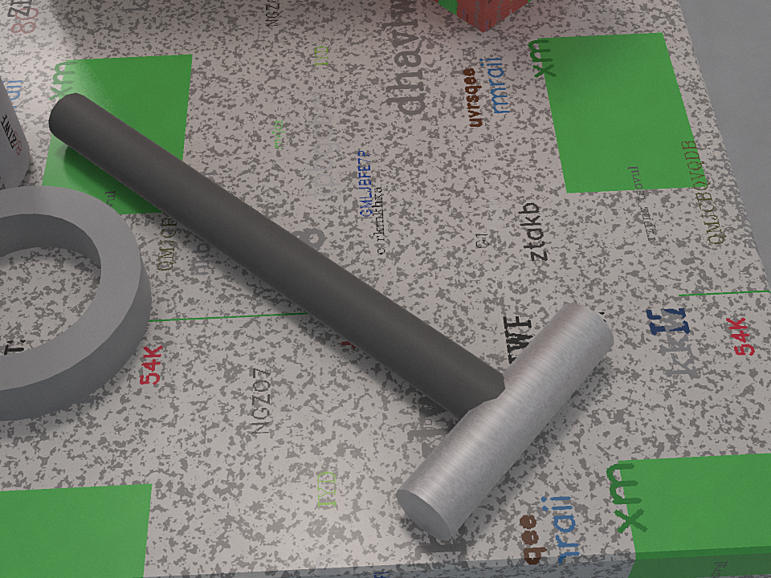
Depth to the point at (511, 174), please. [inches]
=> ~20.5 inches
Say how far the point at (669, 425) is from the hammer at (365, 321). [inches]
=> ~5.2 inches
dist the point at (365, 429) to the point at (344, 18)? [inches]
=> ~10.2 inches
So how far away from us is the hammer at (365, 321) in this picture? [inches]
=> ~17.5 inches
Does the gap between the lens and the point at (547, 551) exceed 28 inches? Yes or no?
=> no
Compare the depth of the point at (365, 429) and the point at (344, 18); which is closer to the camera?
=> the point at (365, 429)
